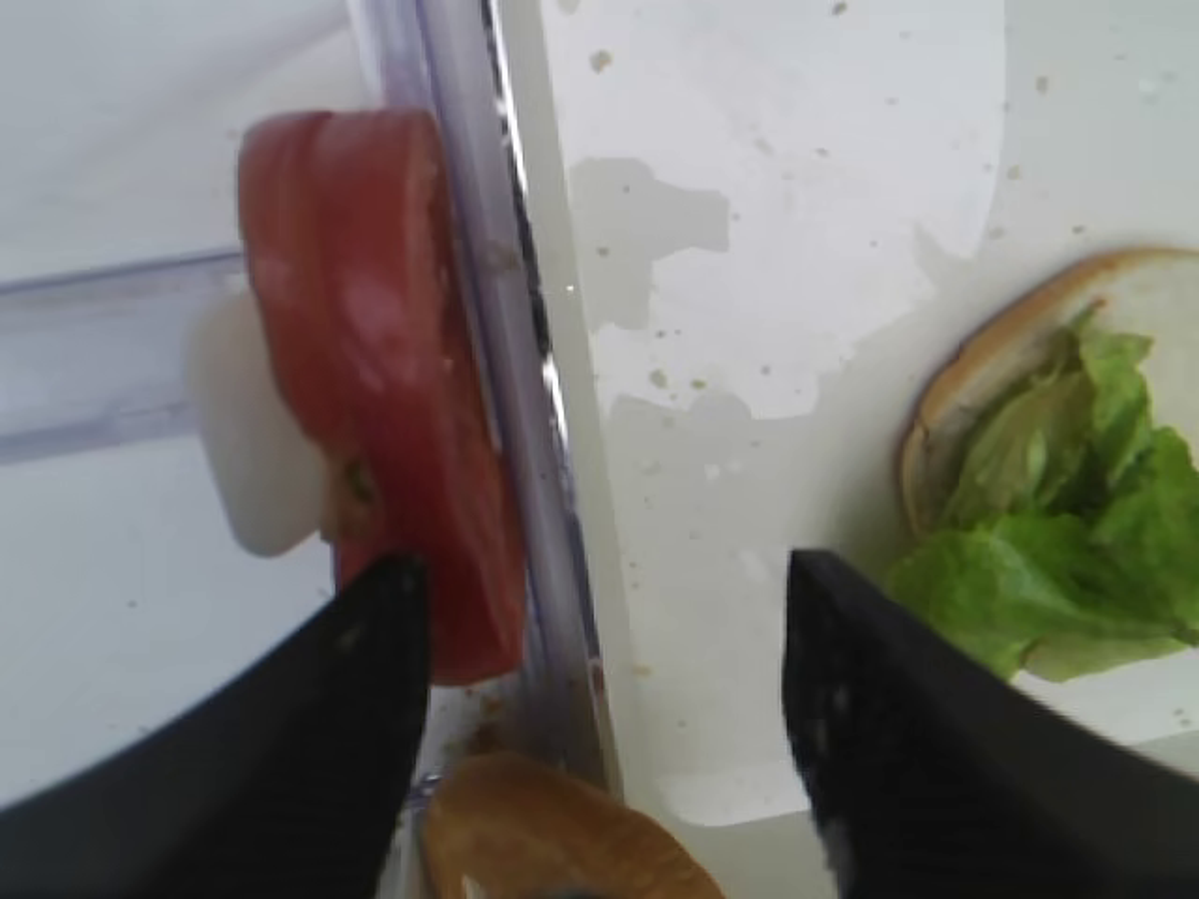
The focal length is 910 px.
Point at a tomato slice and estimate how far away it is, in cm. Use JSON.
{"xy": [343, 191], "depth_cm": 11.7}
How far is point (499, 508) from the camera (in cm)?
13.6
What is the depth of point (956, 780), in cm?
6.9
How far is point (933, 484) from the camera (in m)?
0.20
